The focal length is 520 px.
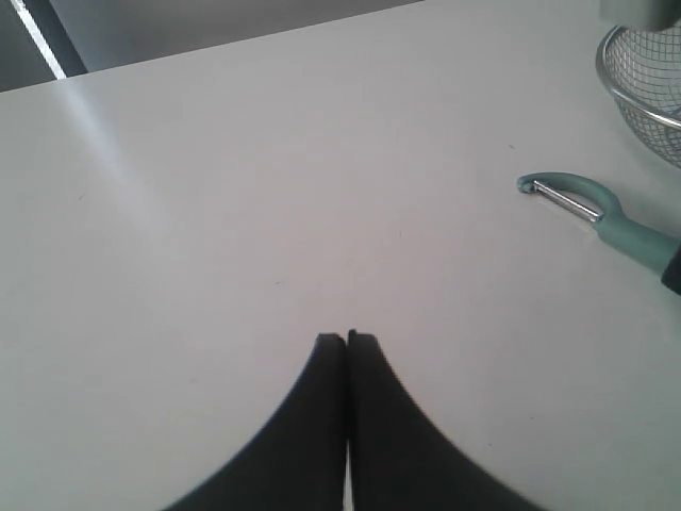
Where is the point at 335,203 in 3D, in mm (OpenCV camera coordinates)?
(-2, -21, 393)

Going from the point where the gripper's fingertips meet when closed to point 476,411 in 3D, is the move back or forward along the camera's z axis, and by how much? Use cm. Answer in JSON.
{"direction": "forward", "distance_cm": 12.7}

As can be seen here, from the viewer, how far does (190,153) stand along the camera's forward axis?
0.496 meters

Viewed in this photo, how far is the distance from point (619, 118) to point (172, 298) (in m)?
0.359

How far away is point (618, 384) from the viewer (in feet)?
0.802

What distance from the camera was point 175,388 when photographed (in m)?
0.288

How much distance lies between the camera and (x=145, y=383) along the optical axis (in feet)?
0.965

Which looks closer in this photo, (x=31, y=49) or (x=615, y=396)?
(x=615, y=396)

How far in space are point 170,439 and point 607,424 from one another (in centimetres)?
20.5

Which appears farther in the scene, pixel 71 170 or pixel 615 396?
pixel 71 170

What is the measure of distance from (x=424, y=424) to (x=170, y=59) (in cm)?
73.3

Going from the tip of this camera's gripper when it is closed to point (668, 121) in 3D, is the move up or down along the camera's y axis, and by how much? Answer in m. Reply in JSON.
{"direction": "up", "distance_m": 0.091}

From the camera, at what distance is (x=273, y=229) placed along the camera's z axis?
38.3 centimetres

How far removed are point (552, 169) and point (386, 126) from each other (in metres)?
0.152

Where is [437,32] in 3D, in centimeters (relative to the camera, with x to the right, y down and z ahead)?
(11.5, -23.1, 61.1)

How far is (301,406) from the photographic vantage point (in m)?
0.086

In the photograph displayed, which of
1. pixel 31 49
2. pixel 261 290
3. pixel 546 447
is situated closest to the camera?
pixel 546 447

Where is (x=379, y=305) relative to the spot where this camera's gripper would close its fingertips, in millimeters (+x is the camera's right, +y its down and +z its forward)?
(22, 11, 188)

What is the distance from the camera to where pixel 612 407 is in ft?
0.778

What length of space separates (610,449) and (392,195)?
0.712ft

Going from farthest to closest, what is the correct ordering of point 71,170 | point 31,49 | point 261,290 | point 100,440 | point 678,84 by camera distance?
point 31,49, point 71,170, point 678,84, point 261,290, point 100,440

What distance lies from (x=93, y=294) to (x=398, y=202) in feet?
0.729

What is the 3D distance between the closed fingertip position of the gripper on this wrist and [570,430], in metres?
0.161

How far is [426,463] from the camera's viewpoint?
0.226ft

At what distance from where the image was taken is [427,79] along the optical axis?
0.524 metres

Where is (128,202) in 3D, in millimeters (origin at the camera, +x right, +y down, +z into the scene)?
(-179, -25, 447)

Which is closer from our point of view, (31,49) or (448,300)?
(448,300)
